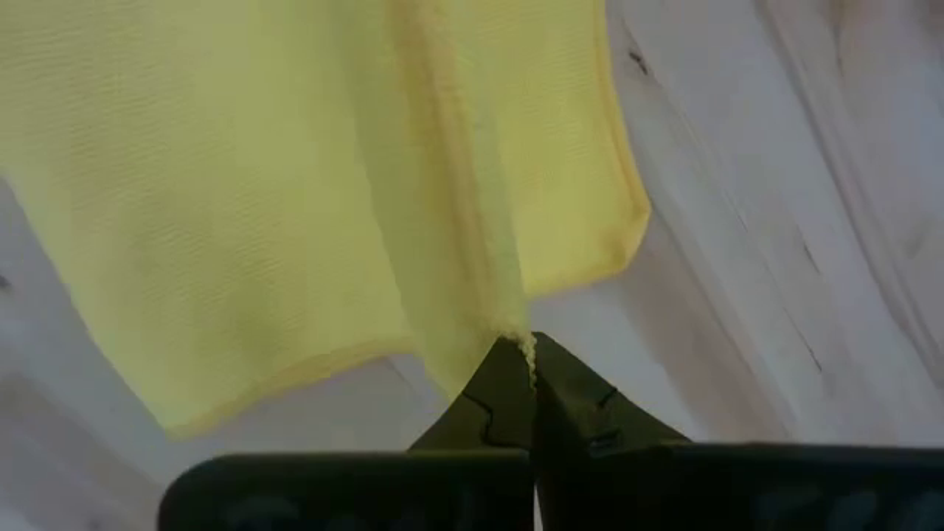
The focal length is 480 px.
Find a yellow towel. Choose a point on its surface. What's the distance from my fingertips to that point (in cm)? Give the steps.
Where the fingertips would meet: pixel (518, 349), depth ≈ 10.9 cm
Yellow towel: pixel (313, 174), depth ≈ 16.2 cm
Forward = object depth − fingertip depth = 16.2 − 10.9 = 5.3 cm
Right of the fingertips ≈ -6.4 cm
Down from the fingertips ≈ -5.0 cm
Distance = √(forward² + right² + down²) = √(5.3² + (-6.4)² + (-5.0)²) = 9.7 cm
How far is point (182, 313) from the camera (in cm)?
15.8
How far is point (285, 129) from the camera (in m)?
0.157
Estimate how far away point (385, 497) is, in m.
0.035
